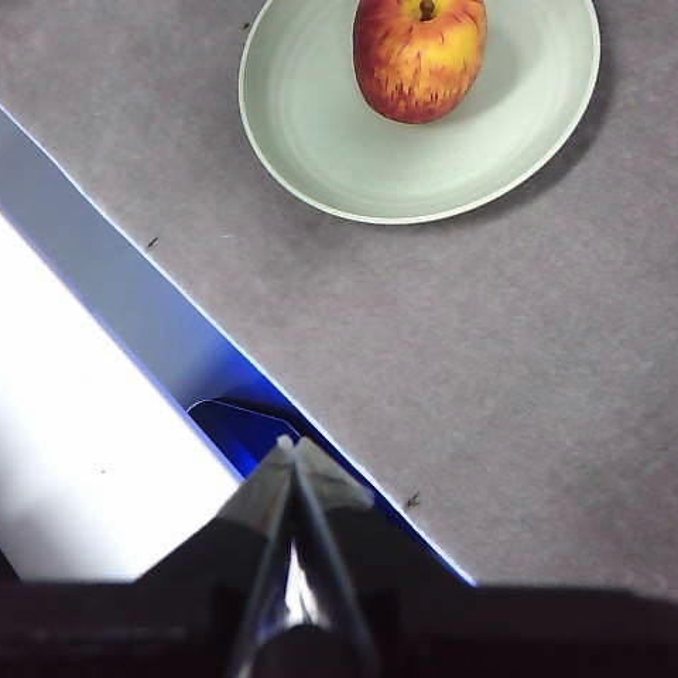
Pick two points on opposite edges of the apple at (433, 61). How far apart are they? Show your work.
Real span ≈ 6.5 cm
Endpoints: (355, 61), (482, 61)
Span in pixels = 482 − 355 = 127 px
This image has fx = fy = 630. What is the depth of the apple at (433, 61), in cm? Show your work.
Distance = focal length × real span ÷ span in pixels = 630 × 6.5 ÷ 127 = 32.2 cm
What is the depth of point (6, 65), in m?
0.46
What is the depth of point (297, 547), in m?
0.12
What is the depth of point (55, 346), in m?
0.39
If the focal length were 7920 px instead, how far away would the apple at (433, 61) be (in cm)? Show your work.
Distance = focal length × real span ÷ span in pixels = 7920 × 6.5 ÷ 127 = 405.4 cm
